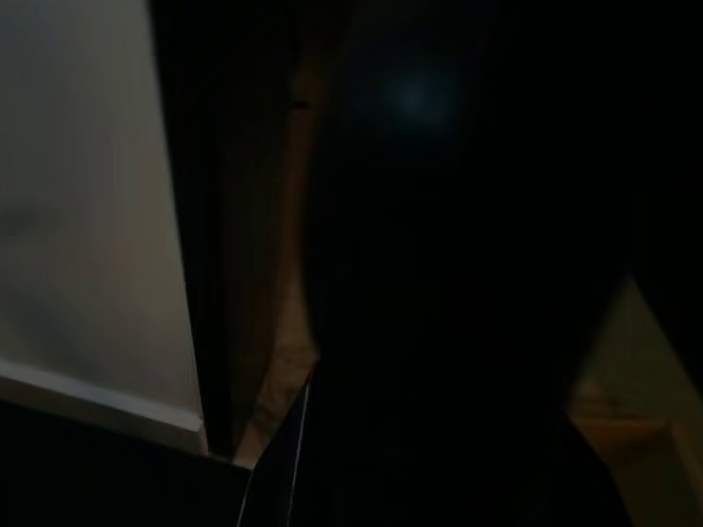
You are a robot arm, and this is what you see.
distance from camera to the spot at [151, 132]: 34.8cm
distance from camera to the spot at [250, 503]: 7.1cm
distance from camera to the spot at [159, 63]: 30.6cm
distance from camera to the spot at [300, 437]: 7.4cm
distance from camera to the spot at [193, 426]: 71.9cm
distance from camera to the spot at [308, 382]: 7.9cm
